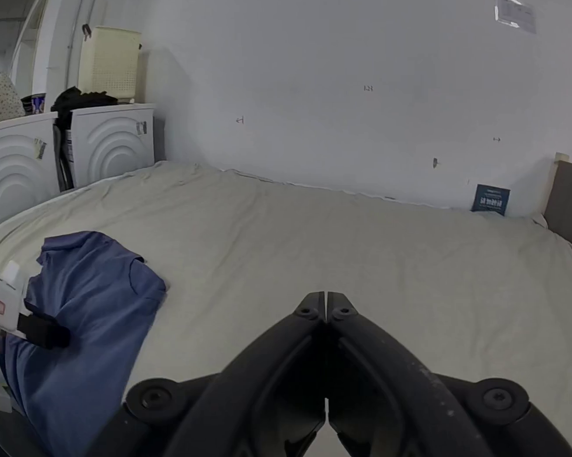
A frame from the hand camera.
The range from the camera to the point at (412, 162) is 95 cm.
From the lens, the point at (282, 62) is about 100 cm away.
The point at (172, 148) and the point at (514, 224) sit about 191 cm from each other.
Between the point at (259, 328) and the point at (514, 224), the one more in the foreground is the point at (259, 328).
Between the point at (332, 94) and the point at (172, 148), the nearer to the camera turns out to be the point at (332, 94).
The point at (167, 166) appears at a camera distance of 124 cm.
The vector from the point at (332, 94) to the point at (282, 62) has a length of 30 cm.
